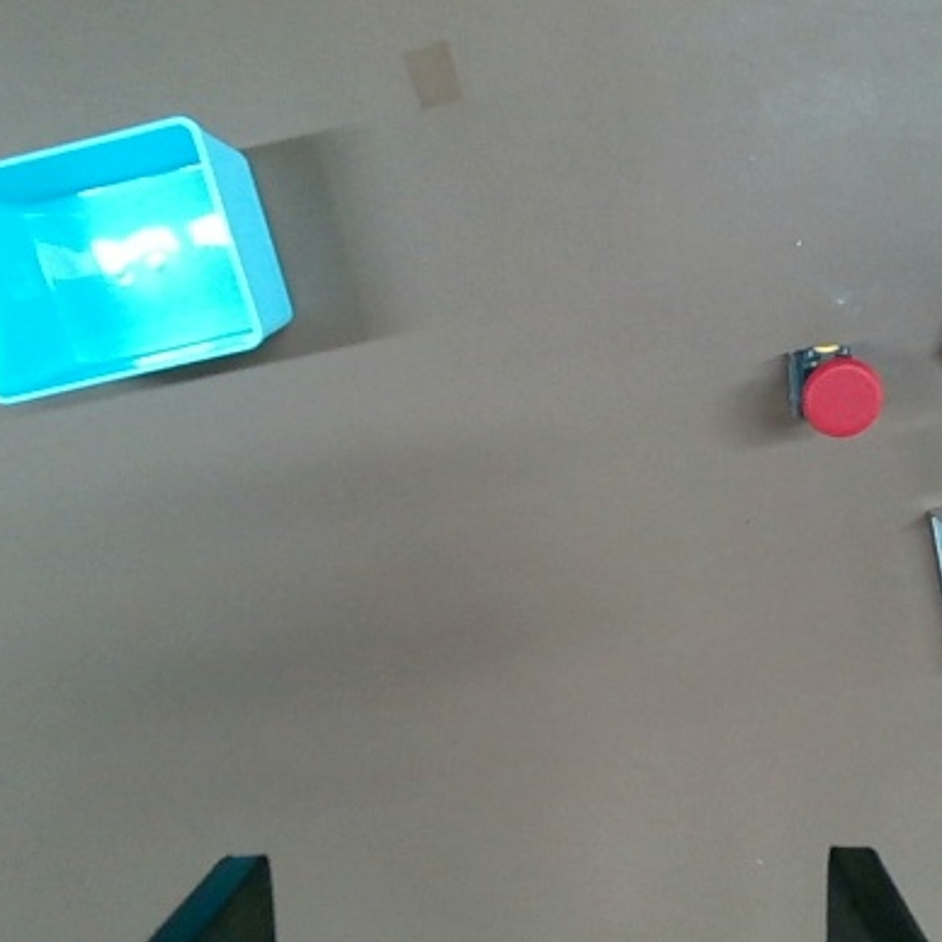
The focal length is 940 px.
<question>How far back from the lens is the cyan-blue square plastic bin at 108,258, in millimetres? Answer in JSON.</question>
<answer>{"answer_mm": 511}</answer>
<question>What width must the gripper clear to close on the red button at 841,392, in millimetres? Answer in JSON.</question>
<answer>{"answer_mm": 39}</answer>
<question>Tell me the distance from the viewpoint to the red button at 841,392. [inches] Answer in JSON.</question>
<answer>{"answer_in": 18.0}</answer>
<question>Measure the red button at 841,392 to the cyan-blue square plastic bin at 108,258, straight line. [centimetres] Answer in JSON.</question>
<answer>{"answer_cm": 39.9}</answer>
